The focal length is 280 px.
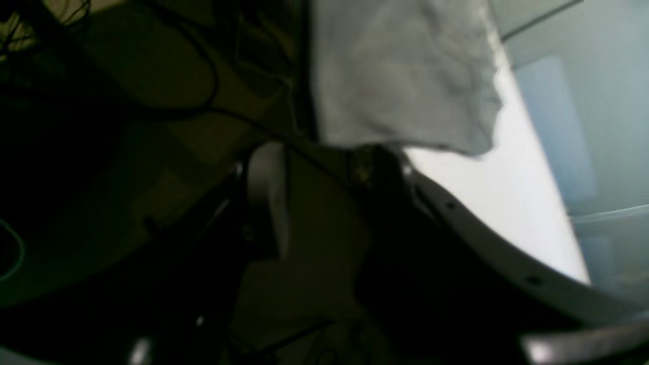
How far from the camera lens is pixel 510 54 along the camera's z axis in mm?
757

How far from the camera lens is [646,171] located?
0.809 metres

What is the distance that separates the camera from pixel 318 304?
38.01 inches

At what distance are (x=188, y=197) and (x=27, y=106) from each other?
0.365m

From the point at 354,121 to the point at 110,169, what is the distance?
734mm

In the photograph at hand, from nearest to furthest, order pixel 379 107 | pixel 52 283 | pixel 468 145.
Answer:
pixel 379 107 < pixel 468 145 < pixel 52 283

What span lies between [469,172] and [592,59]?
808 millimetres

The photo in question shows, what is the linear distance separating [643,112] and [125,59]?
1368mm

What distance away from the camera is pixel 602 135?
2.595 feet

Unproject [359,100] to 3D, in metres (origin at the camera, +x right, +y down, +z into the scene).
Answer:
(0.014, -0.034, 0.115)

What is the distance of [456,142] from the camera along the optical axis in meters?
0.182

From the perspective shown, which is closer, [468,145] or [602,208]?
[468,145]

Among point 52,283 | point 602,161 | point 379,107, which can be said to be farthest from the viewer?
point 602,161

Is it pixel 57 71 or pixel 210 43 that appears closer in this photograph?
pixel 57 71

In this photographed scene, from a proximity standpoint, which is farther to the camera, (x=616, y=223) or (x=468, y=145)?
(x=616, y=223)

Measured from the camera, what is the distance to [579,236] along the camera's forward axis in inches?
41.10

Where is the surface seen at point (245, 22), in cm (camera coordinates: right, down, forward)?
(-30.2, -60.6, 104.5)

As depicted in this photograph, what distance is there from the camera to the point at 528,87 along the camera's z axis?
0.790m

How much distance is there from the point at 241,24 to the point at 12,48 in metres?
0.650

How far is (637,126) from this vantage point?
74.3cm

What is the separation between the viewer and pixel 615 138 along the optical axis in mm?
782

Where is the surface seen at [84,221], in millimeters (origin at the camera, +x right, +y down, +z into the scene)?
(-513, 82, 587)

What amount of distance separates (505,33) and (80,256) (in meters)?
1.137
